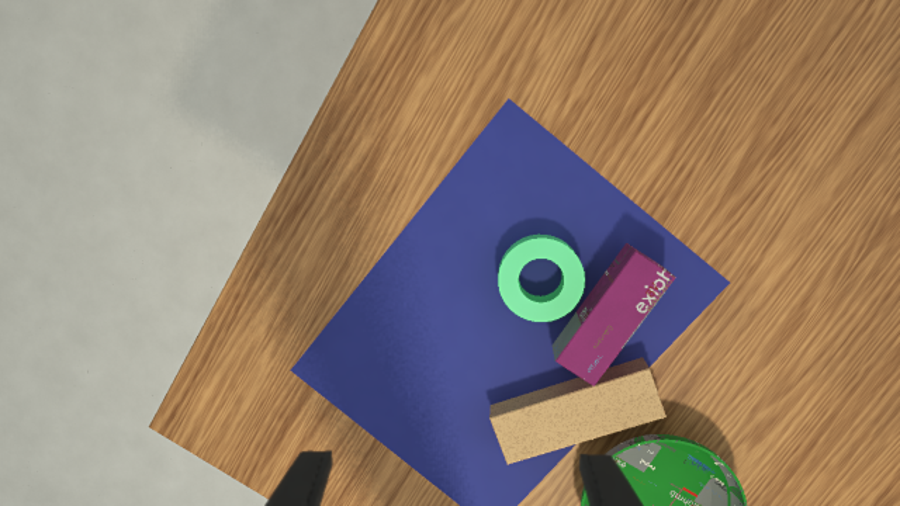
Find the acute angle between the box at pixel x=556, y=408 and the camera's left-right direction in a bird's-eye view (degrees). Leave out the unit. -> 21
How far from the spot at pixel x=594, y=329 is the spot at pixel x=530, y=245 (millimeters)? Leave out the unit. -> 72
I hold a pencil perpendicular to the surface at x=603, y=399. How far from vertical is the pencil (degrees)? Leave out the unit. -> 0
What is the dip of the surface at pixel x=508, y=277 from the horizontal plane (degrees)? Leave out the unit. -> 0
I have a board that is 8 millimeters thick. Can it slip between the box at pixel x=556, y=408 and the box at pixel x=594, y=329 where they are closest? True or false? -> false
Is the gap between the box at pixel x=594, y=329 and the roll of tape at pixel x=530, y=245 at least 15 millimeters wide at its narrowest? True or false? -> false
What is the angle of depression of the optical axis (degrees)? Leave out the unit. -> 79
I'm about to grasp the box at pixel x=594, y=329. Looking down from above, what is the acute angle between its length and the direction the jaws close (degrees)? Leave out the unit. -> 58
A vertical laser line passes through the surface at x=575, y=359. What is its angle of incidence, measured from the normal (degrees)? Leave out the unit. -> 0
